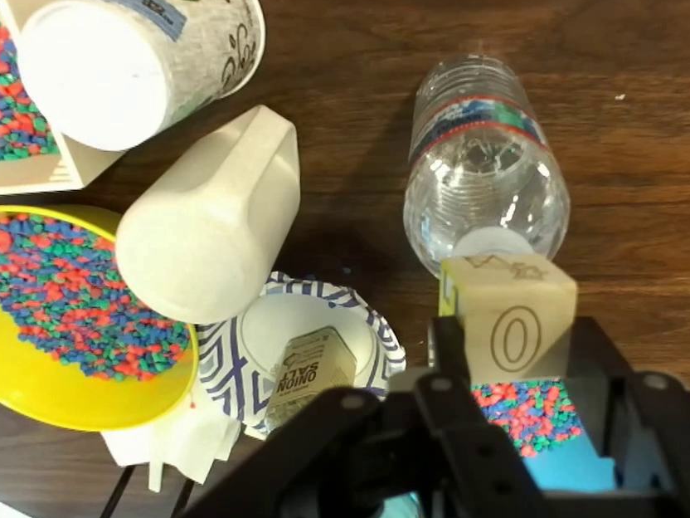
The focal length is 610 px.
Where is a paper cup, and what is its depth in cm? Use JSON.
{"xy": [146, 46], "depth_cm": 24.3}
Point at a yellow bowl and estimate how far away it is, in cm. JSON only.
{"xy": [39, 386], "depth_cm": 43.5}
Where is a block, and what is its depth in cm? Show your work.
Pixel: (507, 293)
Edge pixels: (507, 254), (509, 381)
Apparent size = sqrt((509 - 507)^2 + (381 - 254)^2) = 127 px
Real size ≈ 3.5 cm
Depth = focal length * real size / apparent size = 610 * 3.5 / 127 = 16.8 cm
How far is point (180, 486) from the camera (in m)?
0.561
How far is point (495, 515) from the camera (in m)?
0.082
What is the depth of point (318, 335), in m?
0.446
